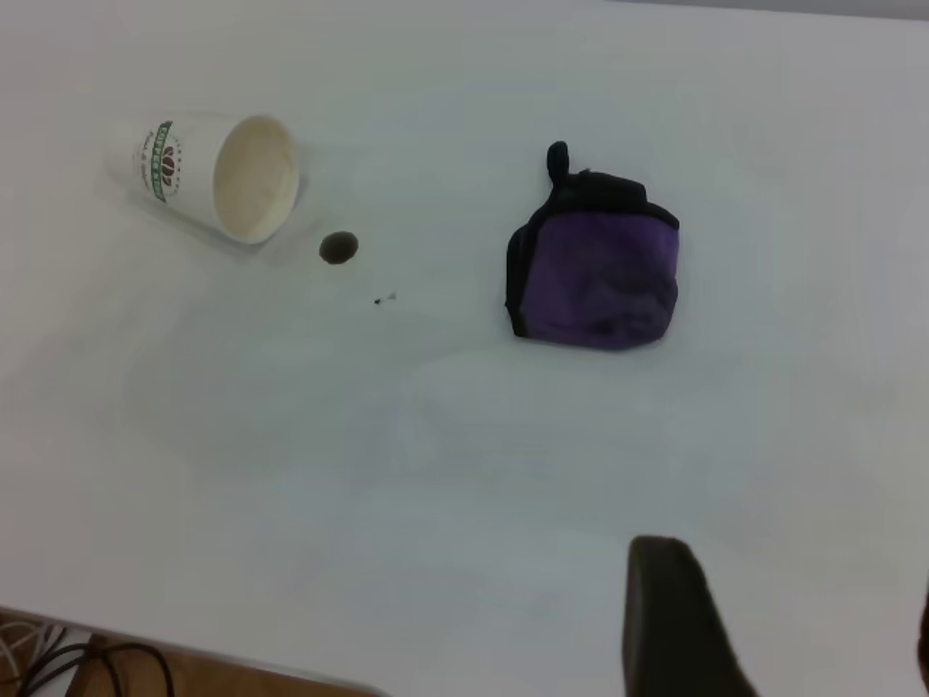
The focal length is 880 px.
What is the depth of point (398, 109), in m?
0.706
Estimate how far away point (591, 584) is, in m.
0.482
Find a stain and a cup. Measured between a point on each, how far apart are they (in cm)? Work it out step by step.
Stain: pixel (340, 246), depth ~ 63.4 cm
Cup: pixel (224, 170), depth ~ 61.3 cm
Difference across the image ~ 9.1 cm
Depth difference = 63.4 - 61.3 = 2.1 cm
Straight-line distance = sqrt(difference across the image**2 + depth difference**2) = sqrt(9.1**2 + 2.1**2) = 9.3 cm
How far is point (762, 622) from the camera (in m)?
0.463
